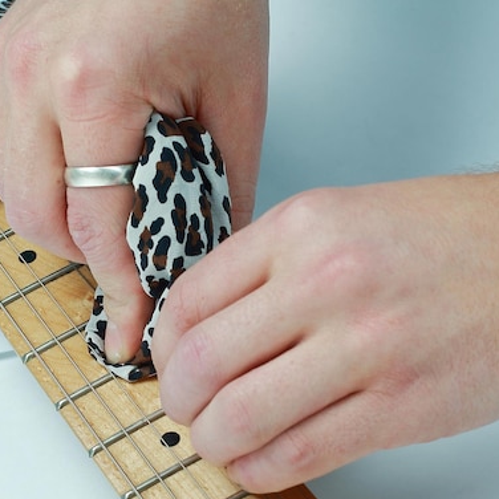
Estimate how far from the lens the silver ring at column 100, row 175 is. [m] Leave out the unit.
0.579
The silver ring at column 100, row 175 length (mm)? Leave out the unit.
22
